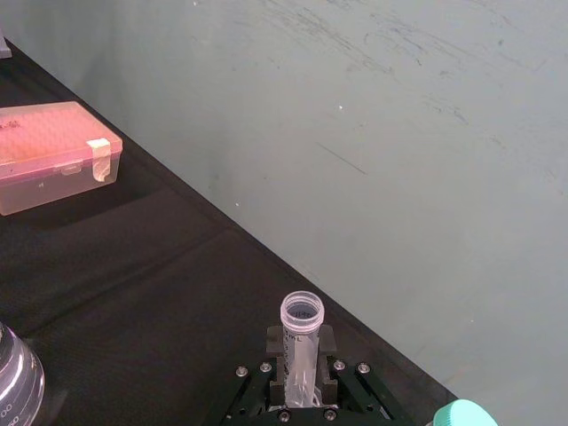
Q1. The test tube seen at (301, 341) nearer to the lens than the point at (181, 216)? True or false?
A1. True

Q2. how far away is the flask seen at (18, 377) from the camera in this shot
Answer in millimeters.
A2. 186 millimeters or so.

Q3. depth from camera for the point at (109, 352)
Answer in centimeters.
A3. Around 25.3 centimeters.

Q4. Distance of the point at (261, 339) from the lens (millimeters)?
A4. That's 312 millimeters.

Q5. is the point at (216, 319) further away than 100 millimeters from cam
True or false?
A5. True

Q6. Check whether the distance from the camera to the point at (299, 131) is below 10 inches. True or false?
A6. False

